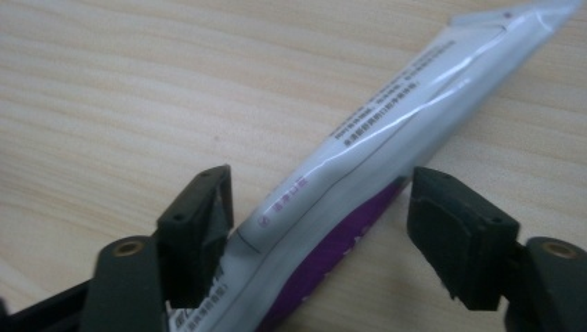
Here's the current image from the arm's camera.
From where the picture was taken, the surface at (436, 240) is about 8.0 cm away.
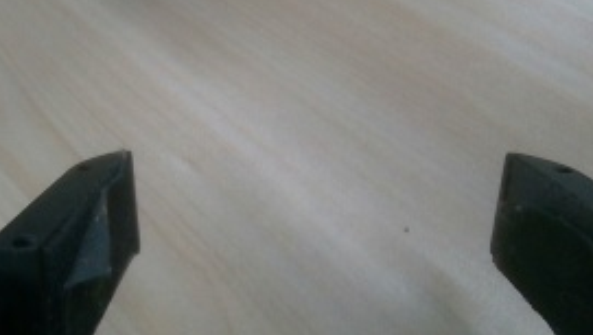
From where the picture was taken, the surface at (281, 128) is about 15.5 cm away.
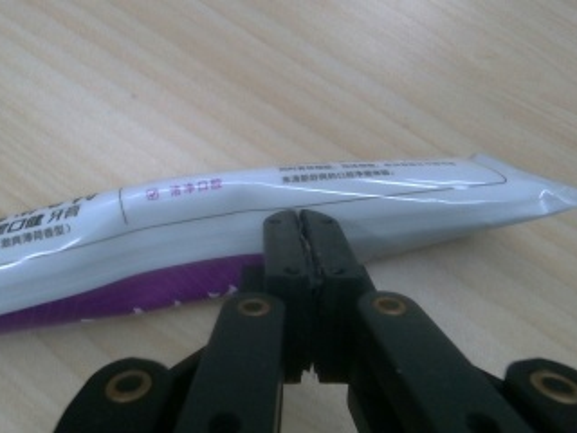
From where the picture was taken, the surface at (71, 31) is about 14.7 cm away.
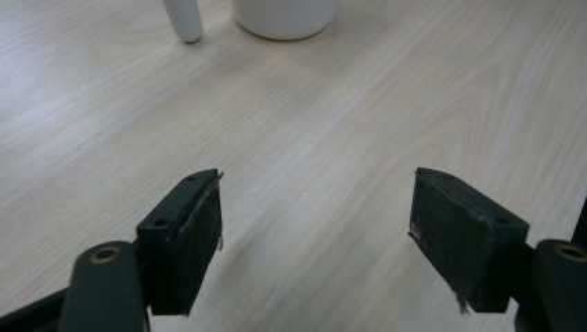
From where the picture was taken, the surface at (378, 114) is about 16.1 cm away.
